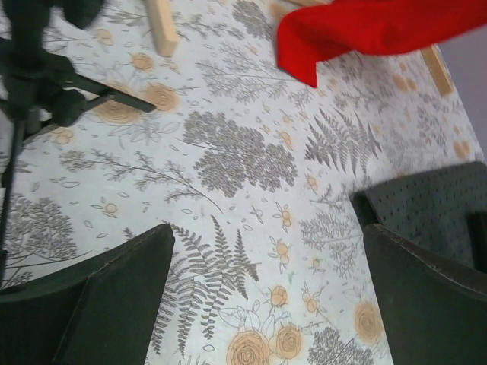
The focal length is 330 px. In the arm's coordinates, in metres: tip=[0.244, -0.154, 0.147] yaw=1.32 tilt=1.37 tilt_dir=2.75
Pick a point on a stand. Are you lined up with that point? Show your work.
Stand: at (37, 72)
Going straight down, the gripper lands at: (173, 274)
Offset right in the image ≈ -0.108 m
Offset up in the image ≈ 0.072 m
Image right, in the arm's axes = (cos(yaw), sin(yaw)) = (cos(1.32), sin(1.32)) = (0.248, 0.969)
Image up, in the arm's axes = (-sin(yaw), cos(yaw)) = (-0.969, 0.248)
Move = offset right × image right + offset up × image up = -0.108 × (0.248, 0.969) + 0.072 × (-0.969, 0.248) = (-0.097, -0.087) m
Target = tip + move = (0.244, -0.154) + (-0.097, -0.087) = (0.147, -0.241) m
Distance to move = √((-0.097)² + (-0.087)²) = 0.130 m
Lined up (within 0.02 m)? 0.130 ≥ 0.02, so no
